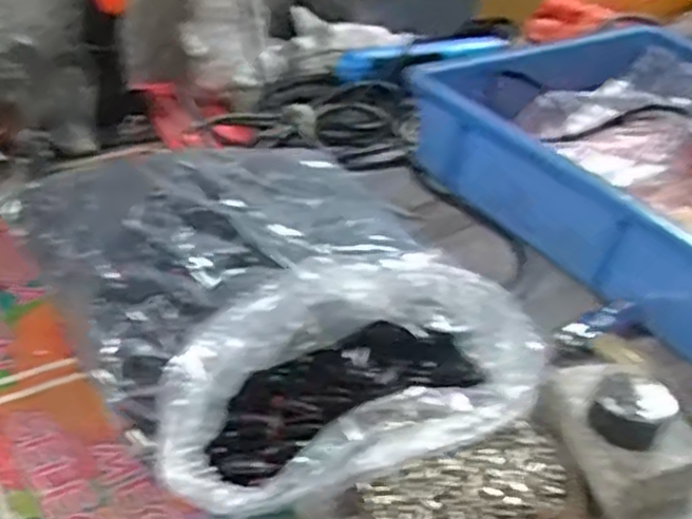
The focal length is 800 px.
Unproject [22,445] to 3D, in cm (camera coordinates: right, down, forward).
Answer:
(-17.4, 10.0, 40.3)

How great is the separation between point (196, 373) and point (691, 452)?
0.854 feet

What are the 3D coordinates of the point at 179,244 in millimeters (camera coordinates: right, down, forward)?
(-100, -9, 471)

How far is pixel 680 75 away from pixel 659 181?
0.341 feet

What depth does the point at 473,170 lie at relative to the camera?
26.26 inches

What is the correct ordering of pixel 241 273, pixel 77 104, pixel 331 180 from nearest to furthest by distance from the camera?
1. pixel 241 273
2. pixel 331 180
3. pixel 77 104

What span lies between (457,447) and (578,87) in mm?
465

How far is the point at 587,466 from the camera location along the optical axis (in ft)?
1.43

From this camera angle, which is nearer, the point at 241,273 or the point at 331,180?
the point at 241,273

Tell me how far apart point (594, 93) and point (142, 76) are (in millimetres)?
402

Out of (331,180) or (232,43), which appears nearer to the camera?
(331,180)

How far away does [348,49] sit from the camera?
2.486 ft

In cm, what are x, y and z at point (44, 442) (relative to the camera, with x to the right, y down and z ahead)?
(-16.3, 9.8, 40.6)

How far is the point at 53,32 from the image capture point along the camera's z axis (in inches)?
26.49

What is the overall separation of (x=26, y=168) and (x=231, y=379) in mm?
310

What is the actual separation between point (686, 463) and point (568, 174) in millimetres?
223

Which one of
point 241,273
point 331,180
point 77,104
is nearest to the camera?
point 241,273

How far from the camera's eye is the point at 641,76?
797mm

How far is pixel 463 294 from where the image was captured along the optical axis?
46.4 centimetres

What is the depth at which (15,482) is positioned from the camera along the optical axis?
383 mm

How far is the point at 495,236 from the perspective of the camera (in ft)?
2.10

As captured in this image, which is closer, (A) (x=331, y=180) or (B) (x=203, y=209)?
(B) (x=203, y=209)

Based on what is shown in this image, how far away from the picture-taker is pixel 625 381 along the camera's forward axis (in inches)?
17.60
